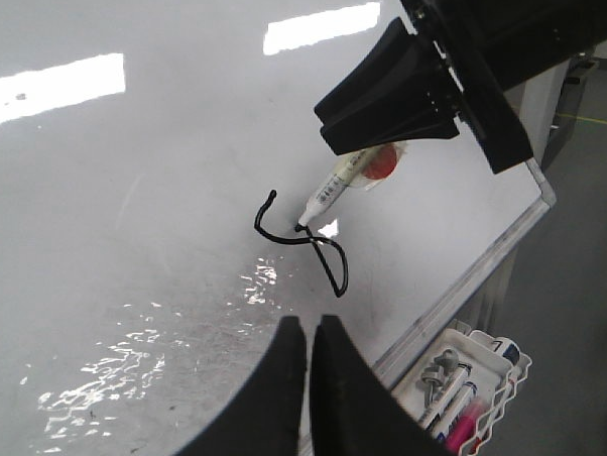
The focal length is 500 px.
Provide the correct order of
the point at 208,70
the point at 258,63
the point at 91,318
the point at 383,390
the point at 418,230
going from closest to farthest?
1. the point at 383,390
2. the point at 91,318
3. the point at 208,70
4. the point at 258,63
5. the point at 418,230

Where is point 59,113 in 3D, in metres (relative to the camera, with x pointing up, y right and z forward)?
(0.063, -0.134, 0.276)

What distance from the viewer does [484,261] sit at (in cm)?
47.8

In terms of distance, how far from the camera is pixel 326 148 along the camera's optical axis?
39.7 cm

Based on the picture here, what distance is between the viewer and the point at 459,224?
47.7 centimetres

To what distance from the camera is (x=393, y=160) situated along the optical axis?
316 millimetres

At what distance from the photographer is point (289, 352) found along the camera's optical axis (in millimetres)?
93

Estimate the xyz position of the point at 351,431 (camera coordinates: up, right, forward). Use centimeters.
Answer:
(-2.8, 0.7, 7.0)

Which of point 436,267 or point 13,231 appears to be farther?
point 436,267

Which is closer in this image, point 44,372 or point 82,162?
point 44,372

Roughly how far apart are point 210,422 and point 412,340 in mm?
176

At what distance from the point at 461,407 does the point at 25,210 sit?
445 mm

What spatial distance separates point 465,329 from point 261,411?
0.656m

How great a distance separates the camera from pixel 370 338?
366 millimetres

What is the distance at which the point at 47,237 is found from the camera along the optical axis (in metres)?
0.254

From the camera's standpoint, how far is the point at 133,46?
317 mm

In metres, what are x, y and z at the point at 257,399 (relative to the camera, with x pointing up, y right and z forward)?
(-0.026, -0.007, 0.079)

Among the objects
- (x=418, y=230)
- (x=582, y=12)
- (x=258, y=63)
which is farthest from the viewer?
(x=418, y=230)

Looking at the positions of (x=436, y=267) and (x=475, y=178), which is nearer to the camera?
(x=436, y=267)

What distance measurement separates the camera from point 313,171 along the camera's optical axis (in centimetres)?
38.1

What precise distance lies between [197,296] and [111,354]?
0.056 meters

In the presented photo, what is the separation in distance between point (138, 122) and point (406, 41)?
165 millimetres

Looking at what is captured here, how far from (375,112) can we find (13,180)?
18.9 cm
